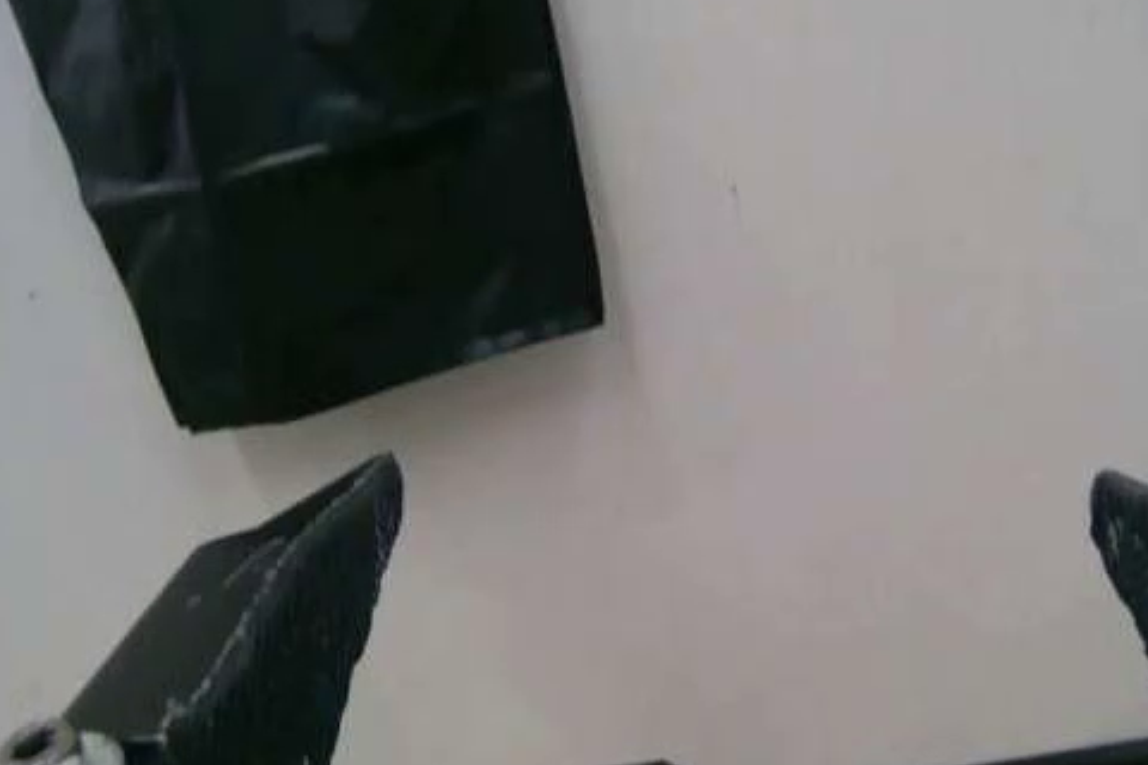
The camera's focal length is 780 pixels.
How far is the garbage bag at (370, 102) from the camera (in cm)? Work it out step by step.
Real span ≈ 30.1 cm
Edges: (74, 165), (558, 63)
Apparent span = √((558 - 74)² + (165 - 63)²) = 495 px
Distance = focal length · real span / apparent span = 780 · 30.1 / 495 = 47.4 cm
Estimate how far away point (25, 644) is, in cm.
67.5
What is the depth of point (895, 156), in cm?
47.9
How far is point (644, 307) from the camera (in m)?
0.526
